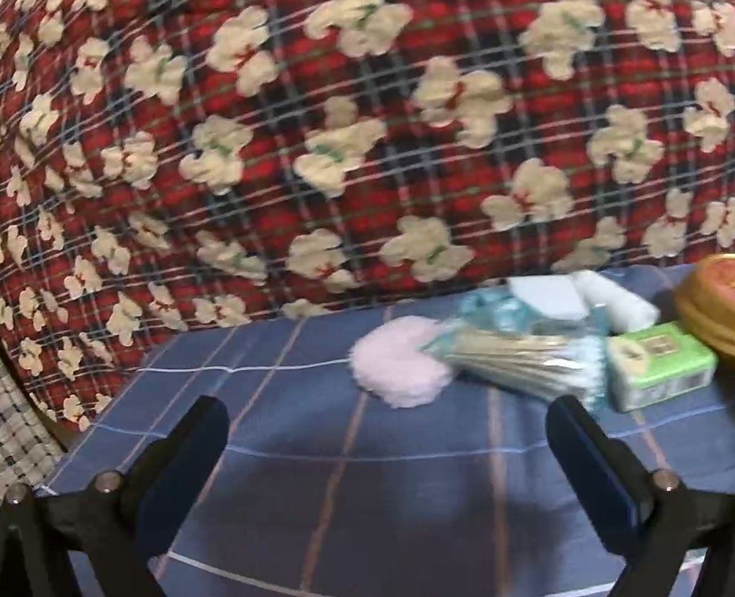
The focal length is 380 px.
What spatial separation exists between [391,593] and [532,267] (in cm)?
29.0

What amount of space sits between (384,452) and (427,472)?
0.032 m

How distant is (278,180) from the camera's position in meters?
0.307

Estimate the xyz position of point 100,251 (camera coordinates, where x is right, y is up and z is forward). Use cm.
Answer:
(-36.2, 6.1, 42.2)

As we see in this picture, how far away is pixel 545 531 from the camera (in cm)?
13.9

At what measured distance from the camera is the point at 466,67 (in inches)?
9.36

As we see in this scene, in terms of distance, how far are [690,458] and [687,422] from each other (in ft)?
0.089

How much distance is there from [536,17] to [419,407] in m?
0.297

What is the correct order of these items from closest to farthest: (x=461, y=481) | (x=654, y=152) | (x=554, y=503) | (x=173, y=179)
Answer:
(x=554, y=503) < (x=461, y=481) < (x=654, y=152) < (x=173, y=179)

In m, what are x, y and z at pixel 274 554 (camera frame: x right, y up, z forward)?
(-0.050, -0.134, 0.162)

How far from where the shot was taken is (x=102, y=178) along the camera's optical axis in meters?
0.325

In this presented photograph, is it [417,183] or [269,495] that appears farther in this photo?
[417,183]

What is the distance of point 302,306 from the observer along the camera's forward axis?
0.402m

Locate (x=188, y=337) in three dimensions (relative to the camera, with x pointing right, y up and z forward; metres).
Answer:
(-0.217, -0.048, 0.426)

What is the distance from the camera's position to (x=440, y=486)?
18.1 centimetres

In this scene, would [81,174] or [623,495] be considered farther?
[81,174]

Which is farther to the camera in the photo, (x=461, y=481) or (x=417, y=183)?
(x=417, y=183)

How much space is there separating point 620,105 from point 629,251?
0.144 metres

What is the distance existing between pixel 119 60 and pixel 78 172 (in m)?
0.137

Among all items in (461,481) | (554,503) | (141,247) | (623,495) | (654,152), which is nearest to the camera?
(623,495)

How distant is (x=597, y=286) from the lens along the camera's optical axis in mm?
263

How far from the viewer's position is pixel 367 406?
25.5 centimetres

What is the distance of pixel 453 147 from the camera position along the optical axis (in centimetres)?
27.5
